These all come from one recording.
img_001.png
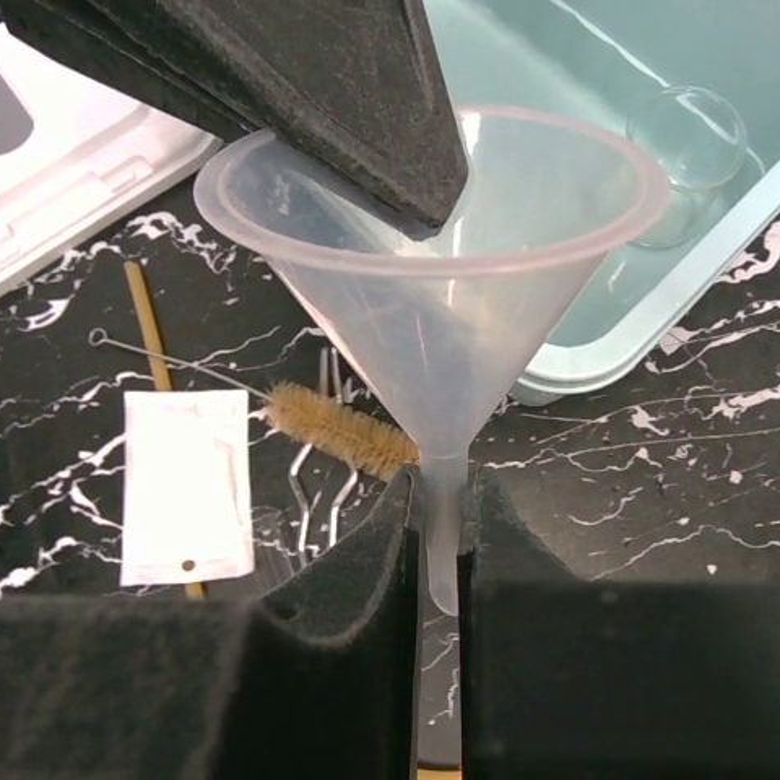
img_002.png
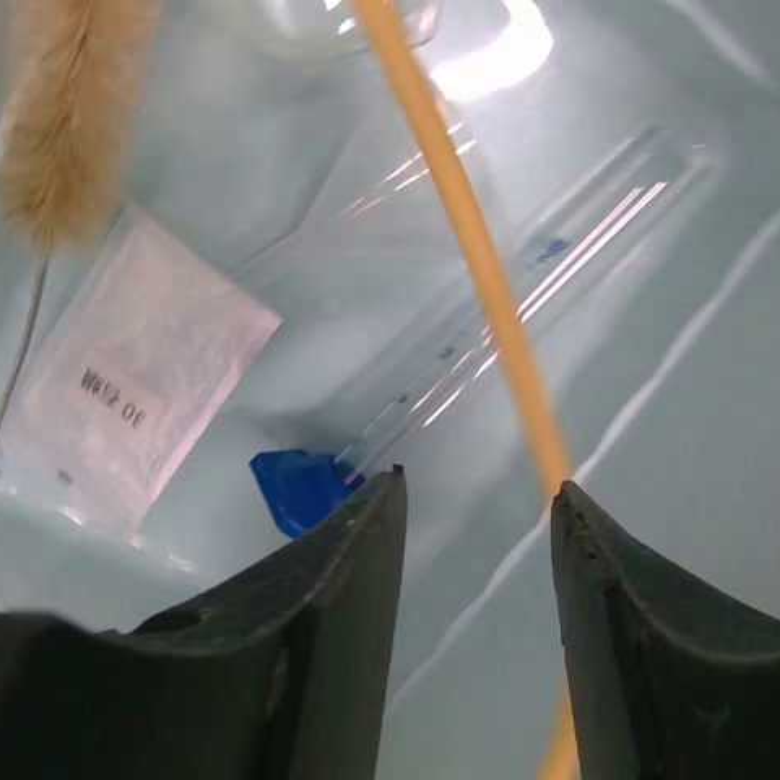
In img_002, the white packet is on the left.
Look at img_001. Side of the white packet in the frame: left.
